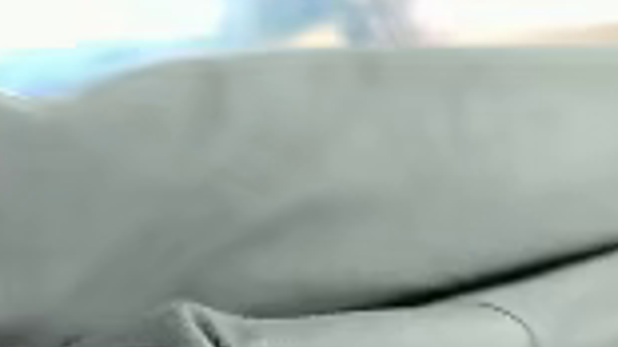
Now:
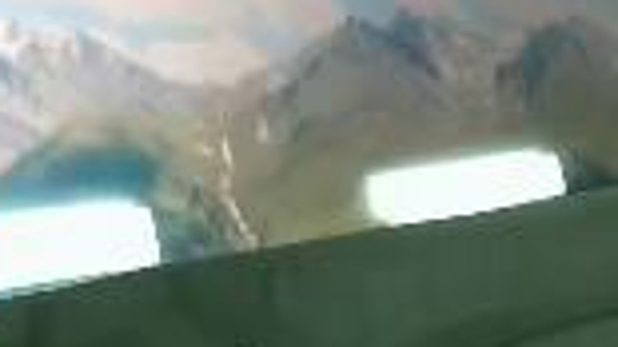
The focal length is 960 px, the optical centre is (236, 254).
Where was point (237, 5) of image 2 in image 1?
out of view
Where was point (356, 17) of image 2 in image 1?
out of view
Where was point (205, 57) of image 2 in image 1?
out of view
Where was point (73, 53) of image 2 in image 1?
out of view
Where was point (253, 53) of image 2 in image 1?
out of view
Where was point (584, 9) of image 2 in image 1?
out of view
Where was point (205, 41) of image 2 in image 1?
out of view
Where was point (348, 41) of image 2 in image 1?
out of view
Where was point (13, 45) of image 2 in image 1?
out of view
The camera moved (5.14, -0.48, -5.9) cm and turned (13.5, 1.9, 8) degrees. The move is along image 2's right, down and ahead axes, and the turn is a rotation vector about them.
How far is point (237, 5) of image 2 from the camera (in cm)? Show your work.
Same point in image 1: out of view, so can't triangulate
Estimated depth ≈ 48.6 cm
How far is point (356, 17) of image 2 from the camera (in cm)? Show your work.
Same point in image 1: out of view, so can't triangulate
Estimated depth ≈ 54.0 cm
